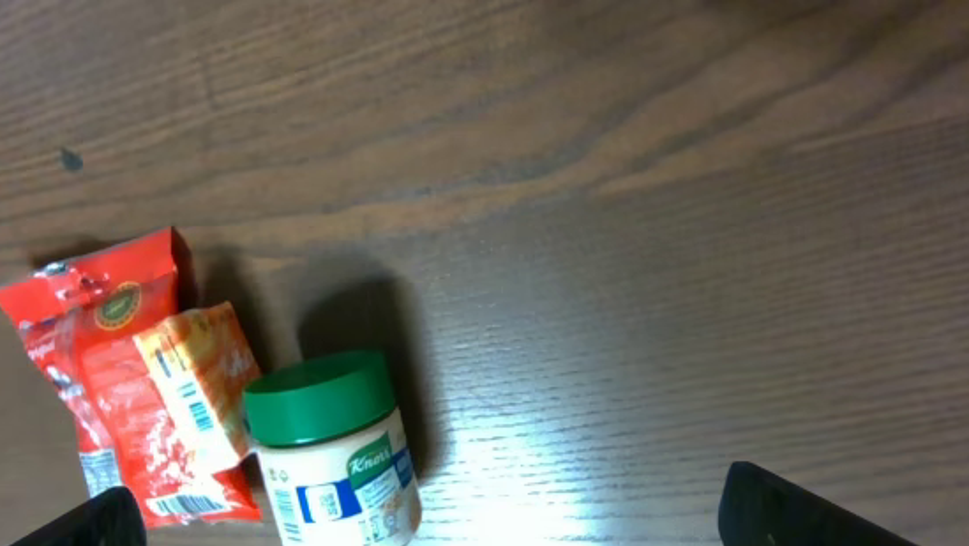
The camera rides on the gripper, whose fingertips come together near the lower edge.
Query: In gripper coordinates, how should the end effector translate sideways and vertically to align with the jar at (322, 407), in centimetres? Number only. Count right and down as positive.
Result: -3.9, 5.8
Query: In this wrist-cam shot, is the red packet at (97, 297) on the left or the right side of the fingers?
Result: left
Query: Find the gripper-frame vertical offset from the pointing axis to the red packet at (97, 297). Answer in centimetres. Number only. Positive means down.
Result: 4.8
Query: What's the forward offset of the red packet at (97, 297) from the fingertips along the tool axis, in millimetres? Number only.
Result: 211
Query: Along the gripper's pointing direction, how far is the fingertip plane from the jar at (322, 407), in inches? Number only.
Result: 4.8
